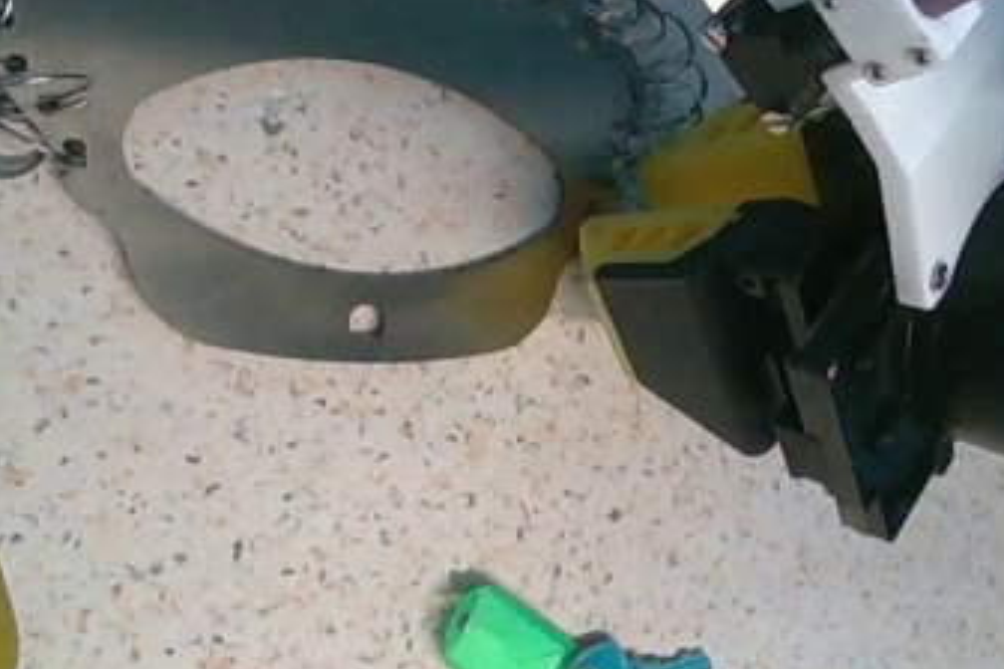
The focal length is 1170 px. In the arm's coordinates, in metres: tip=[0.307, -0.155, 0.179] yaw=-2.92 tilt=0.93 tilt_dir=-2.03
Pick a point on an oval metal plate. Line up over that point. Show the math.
Oval metal plate: at (327, 4)
Where the gripper would land: (22, 488)
Offset right in the image ≈ 0.055 m
Offset up in the image ≈ 0.109 m
Image right, in the arm's axes = (cos(yaw), sin(yaw)) = (cos(-2.92), sin(-2.92)) = (-0.976, -0.220)
Image up, in the arm's axes = (-sin(yaw), cos(yaw)) = (0.220, -0.976)
Move = offset right × image right + offset up × image up = 0.055 × (-0.976, -0.220) + 0.109 × (0.220, -0.976) = (-0.030, -0.118) m
Goal = tip + move = (0.307, -0.155) + (-0.030, -0.118) = (0.277, -0.273) m
Distance to move = √((-0.030)² + (-0.118)²) = 0.122 m
Already lined up (within 0.02 m)? 0.122 ≥ 0.02, so no
